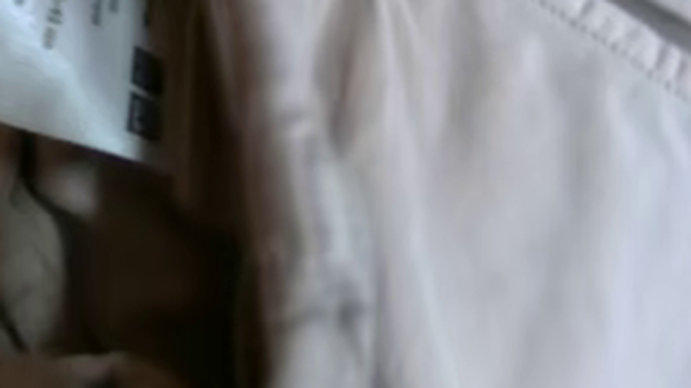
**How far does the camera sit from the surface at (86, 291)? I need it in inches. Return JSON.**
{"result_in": 4.4}

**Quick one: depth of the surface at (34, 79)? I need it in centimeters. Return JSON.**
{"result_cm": 10.3}

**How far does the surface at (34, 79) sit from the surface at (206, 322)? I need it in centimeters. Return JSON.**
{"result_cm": 4.4}

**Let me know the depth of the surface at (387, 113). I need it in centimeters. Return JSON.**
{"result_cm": 13.1}

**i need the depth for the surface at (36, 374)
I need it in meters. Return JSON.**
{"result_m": 0.107}

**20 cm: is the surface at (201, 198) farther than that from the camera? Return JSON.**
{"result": false}

